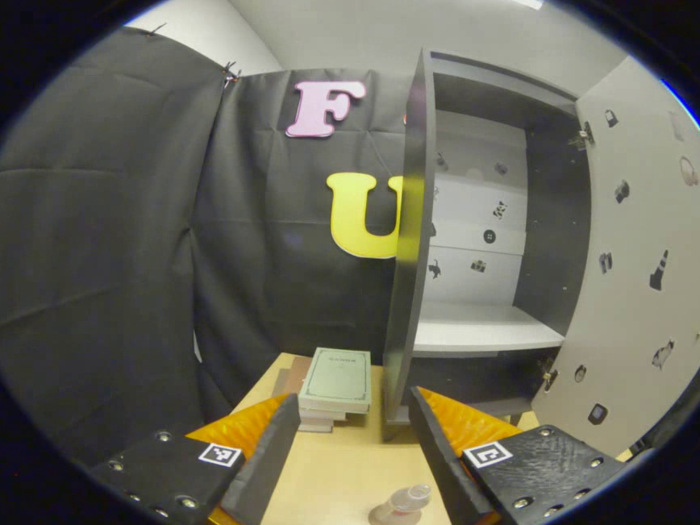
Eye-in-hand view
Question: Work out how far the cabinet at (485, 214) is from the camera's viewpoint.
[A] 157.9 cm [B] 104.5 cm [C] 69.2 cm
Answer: C

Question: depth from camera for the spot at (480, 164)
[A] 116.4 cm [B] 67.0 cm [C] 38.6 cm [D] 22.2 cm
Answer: B

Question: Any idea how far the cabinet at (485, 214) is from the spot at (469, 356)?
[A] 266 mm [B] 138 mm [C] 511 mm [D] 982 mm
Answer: C

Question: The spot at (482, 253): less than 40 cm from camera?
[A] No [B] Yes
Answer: A

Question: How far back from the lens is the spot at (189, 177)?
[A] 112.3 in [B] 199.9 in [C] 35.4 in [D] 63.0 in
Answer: C

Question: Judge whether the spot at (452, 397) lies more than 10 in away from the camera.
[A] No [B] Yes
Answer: B

